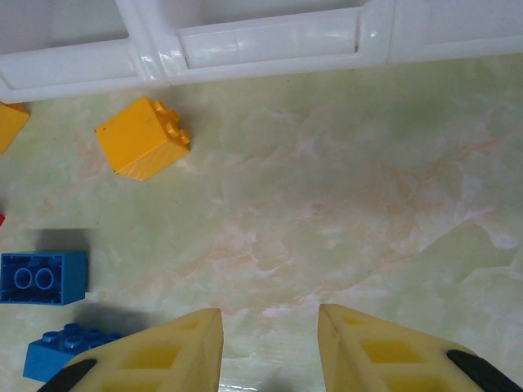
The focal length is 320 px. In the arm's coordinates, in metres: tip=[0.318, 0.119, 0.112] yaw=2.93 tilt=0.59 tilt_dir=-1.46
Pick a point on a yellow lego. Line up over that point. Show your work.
Yellow lego: pixel (140, 137)
Going straight down, the gripper lands at: (303, 276)
Offset right in the picture ≈ -0.086 m
Offset up in the picture ≈ 0.082 m
Picture right, in the arm's axes = (cos(yaw), sin(yaw)) = (cos(2.93), sin(2.93)) = (-0.978, 0.210)
Picture up, in the arm's axes = (-sin(yaw), cos(yaw)) = (-0.210, -0.978)
Move = offset right × picture right + offset up × picture up = -0.086 × (-0.978, 0.210) + 0.082 × (-0.210, -0.978) = (0.067, -0.098) m
Target = tip + move = (0.318, 0.119) + (0.067, -0.098) = (0.385, 0.021) m
Length of the move = √(0.067² + (-0.098)²) = 0.119 m
Lined up before moving (within 0.02 m)? 0.119 ≥ 0.02, so no
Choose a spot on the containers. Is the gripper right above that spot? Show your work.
Containers: pixel (261, 41)
Going straight down, the gripper lands at: (303, 276)
Offset right in the picture ≈ -0.011 m
Offset up in the picture ≈ 0.123 m
Picture right, in the arm's axes = (cos(yaw), sin(yaw)) = (cos(2.93), sin(2.93)) = (-0.978, 0.210)
Picture up, in the arm's axes = (-sin(yaw), cos(yaw)) = (-0.210, -0.978)
Move = offset right × picture right + offset up × picture up = -0.011 × (-0.978, 0.210) + 0.123 × (-0.210, -0.978) = (-0.015, -0.123) m
Target = tip + move = (0.318, 0.119) + (-0.015, -0.123) = (0.303, -0.004) m
Length of the move = √((-0.015)² + (-0.123)²) = 0.124 m
Lined up (within 0.02 m)? 0.124 ≥ 0.02, so no
